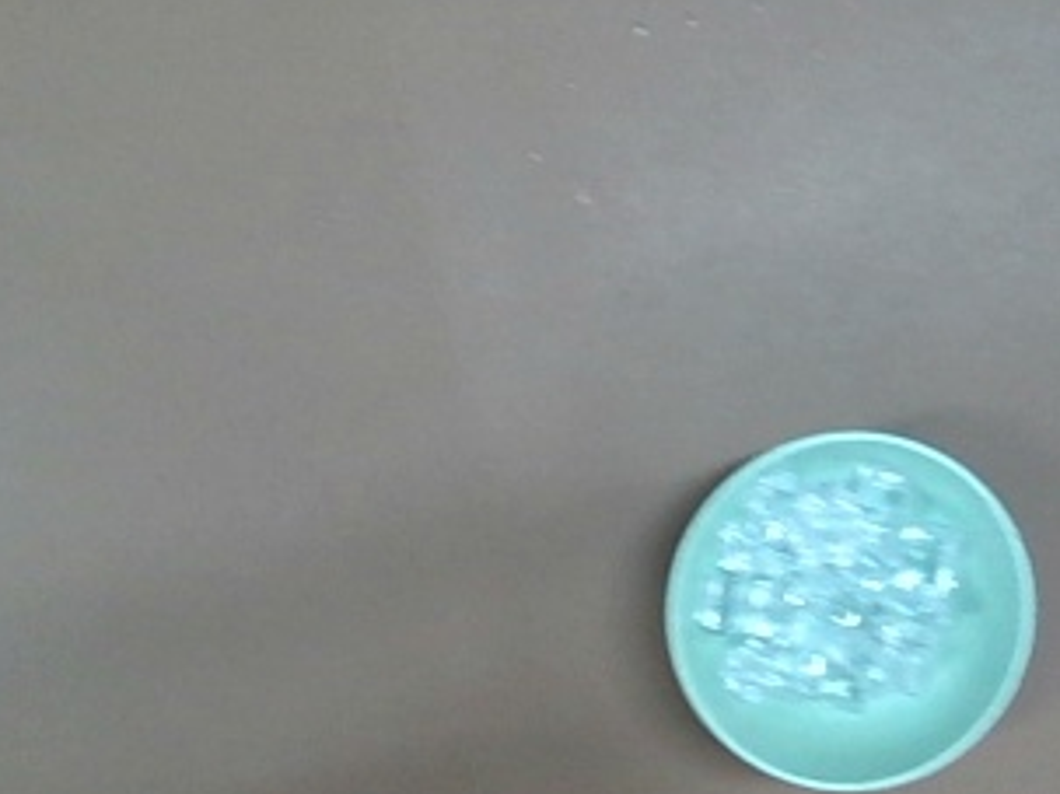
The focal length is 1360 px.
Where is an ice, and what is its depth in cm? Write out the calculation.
Location: (827, 589)
Edge pixels: (704, 587), (963, 587)
Apparent size = 963 - 704 = 259 px
Actual size ~ 10.1 cm
Distance from the camera = focal length * actual size / apparent size = 1360 * 10.1 / 259 = 53.0 cm
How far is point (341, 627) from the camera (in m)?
0.54
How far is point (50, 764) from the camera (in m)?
0.54
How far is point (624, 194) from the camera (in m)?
0.53
